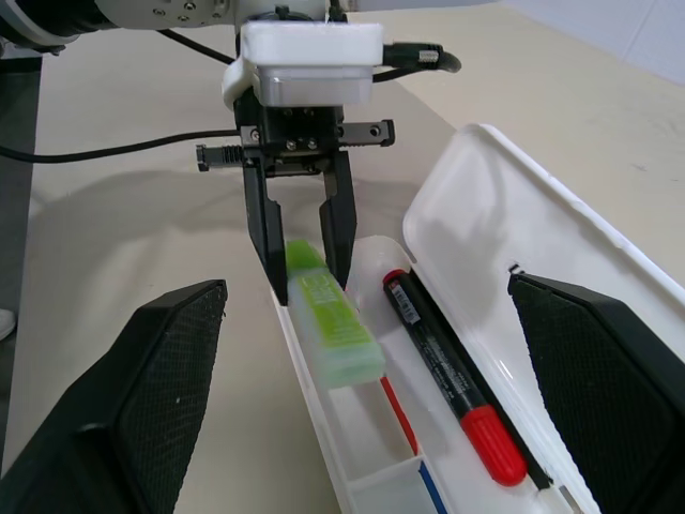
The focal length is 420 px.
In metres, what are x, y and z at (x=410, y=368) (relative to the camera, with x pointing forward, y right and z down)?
(0.226, 0.040, 0.060)

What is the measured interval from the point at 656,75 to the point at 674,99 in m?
0.103

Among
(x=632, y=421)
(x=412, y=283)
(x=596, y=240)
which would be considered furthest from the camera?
(x=412, y=283)

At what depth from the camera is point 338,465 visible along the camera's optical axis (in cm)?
18.8

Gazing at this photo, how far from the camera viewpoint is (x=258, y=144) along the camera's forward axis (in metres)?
0.199

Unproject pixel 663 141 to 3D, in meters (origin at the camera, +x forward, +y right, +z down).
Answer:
(0.398, 0.312, -0.110)

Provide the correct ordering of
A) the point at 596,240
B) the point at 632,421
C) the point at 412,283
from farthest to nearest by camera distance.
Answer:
the point at 412,283 → the point at 596,240 → the point at 632,421

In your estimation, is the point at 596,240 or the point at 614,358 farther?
the point at 596,240

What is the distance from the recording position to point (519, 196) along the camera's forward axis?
8.27 inches

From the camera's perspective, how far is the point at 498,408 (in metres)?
0.201

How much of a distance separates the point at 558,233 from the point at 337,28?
0.442 feet

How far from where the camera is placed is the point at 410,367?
22.6cm

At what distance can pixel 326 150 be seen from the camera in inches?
8.13

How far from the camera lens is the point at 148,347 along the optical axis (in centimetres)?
6.6

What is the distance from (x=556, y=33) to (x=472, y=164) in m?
0.514

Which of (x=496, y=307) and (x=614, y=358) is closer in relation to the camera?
(x=614, y=358)

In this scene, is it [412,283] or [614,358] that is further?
[412,283]

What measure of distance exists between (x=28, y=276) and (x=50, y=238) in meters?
0.034

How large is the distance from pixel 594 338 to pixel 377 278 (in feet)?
0.650

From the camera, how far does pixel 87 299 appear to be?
0.829 ft

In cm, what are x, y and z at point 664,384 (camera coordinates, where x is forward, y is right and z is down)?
(5.8, 4.6, 1.8)

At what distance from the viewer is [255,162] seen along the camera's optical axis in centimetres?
20.1

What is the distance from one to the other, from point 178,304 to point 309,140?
13.7 cm
